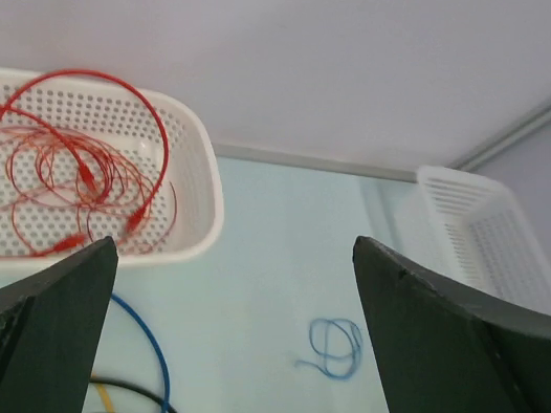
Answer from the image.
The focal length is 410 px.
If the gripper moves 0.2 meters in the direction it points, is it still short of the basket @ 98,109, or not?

yes

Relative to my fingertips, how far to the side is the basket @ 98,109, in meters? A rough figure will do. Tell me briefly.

0.18 meters to the left or so.

